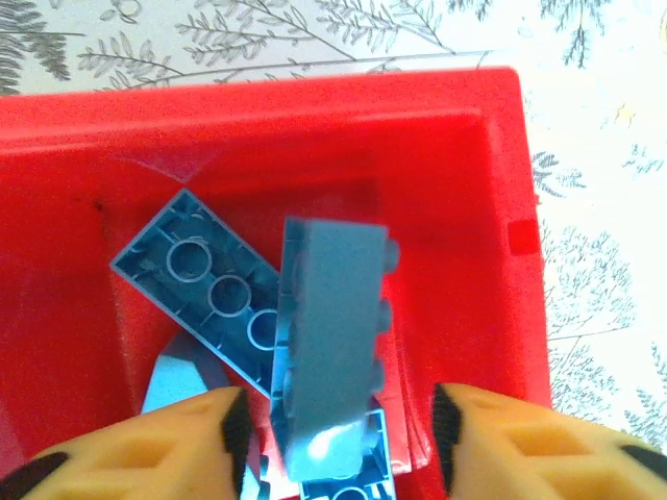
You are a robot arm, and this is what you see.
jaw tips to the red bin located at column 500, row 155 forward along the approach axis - 0.01m
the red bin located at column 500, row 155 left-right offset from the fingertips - 0.03m to the right
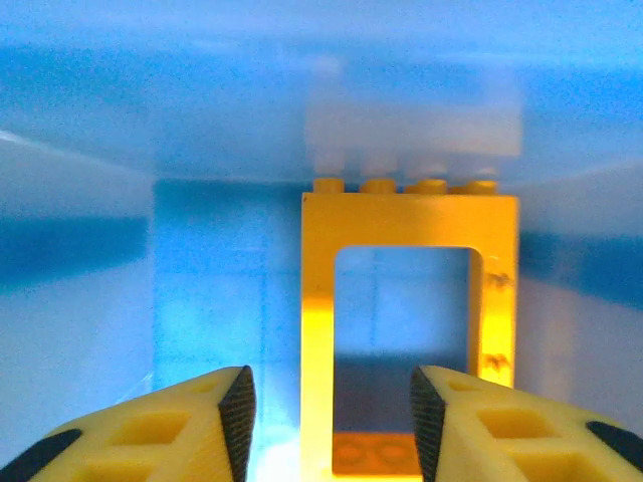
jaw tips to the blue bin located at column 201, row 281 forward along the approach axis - 0.06m
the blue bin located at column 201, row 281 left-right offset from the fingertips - 0.05m to the left
